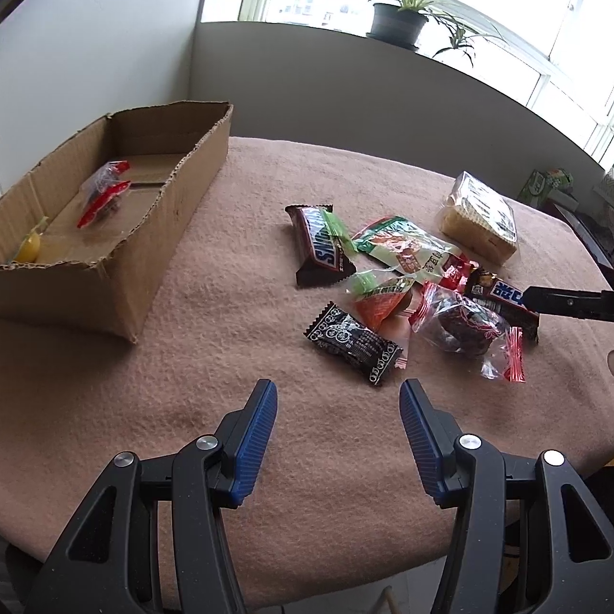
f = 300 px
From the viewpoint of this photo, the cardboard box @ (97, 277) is 3.6 inches away.
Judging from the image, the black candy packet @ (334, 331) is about 2.0 inches long.
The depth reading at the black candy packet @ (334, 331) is 6.4 inches.
